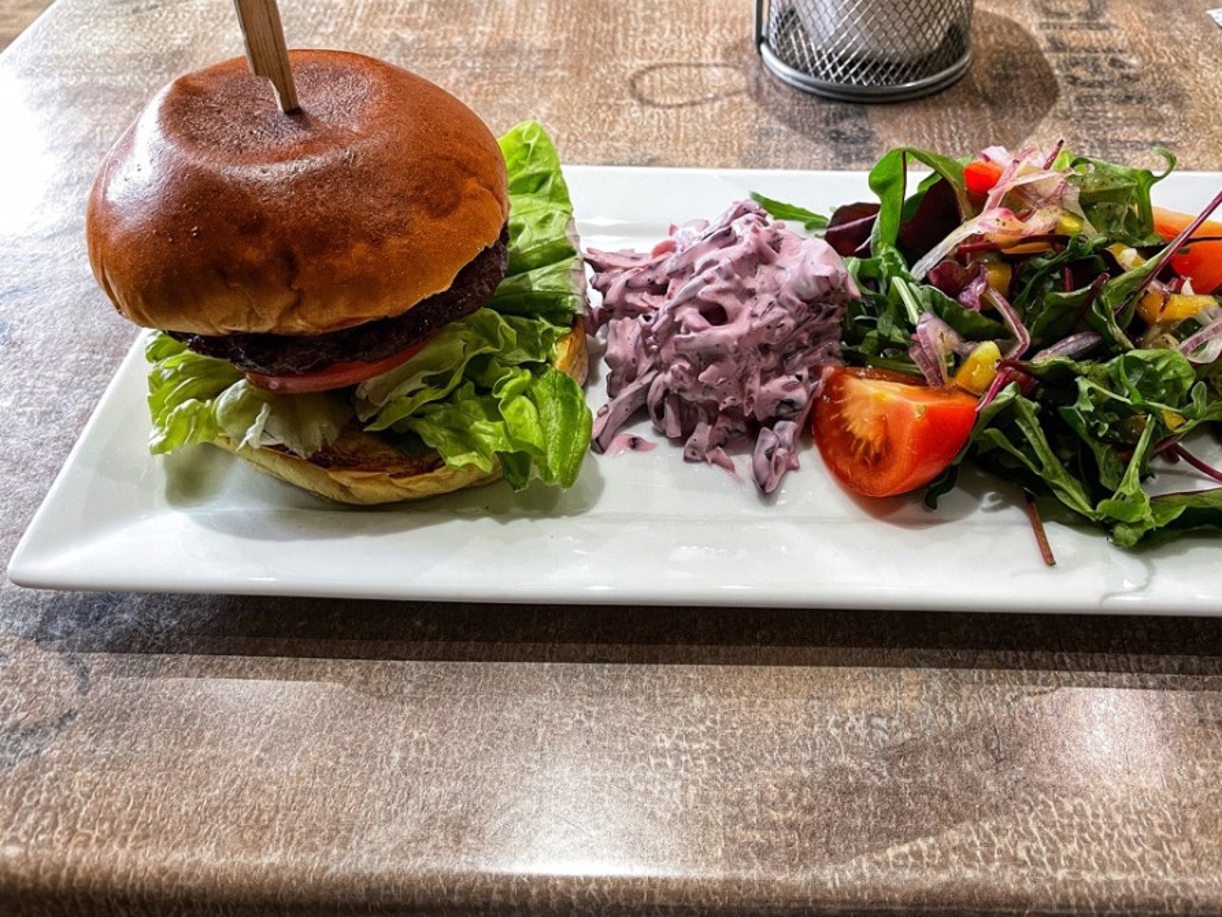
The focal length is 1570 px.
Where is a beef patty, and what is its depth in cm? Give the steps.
Position in the image: (366, 333)
Opposite edges: (189, 347), (504, 274)
Size in the image = sqrt((504 - 189)^2 + (347 - 274)^2) = 323 px
True size ≈ 8.2 cm
Depth = focal length * true size / size in the image = 1570 * 8.2 / 323 = 39.9 cm
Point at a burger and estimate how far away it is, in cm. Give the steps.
Position in the image: (348, 283)
Opposite edges: (113, 148), (588, 417)
Size in the image = sqrt((588 - 113)^2 + (417 - 148)^2) = 546 px
True size ≈ 13.9 cm
Depth = focal length * true size / size in the image = 1570 * 13.9 / 546 = 40.0 cm
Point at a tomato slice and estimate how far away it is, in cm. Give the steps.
Position in the image: (330, 374)
Opposite edges: (250, 383), (422, 348)
Size in the image = sqrt((422 - 250)^2 + (383 - 348)^2) = 176 px
True size ≈ 4.5 cm
Depth = focal length * true size / size in the image = 1570 * 4.5 / 176 = 40.1 cm
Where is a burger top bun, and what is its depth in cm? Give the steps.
Position in the image: (293, 198)
Opposite edges: (88, 230), (504, 167)
Size in the image = sqrt((504 - 88)^2 + (230 - 167)^2) = 421 px
True size ≈ 10.3 cm
Depth = focal length * true size / size in the image = 1570 * 10.3 / 421 = 38.4 cm
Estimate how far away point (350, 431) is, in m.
0.410
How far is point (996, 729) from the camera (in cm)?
36.8
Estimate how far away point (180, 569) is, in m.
0.383
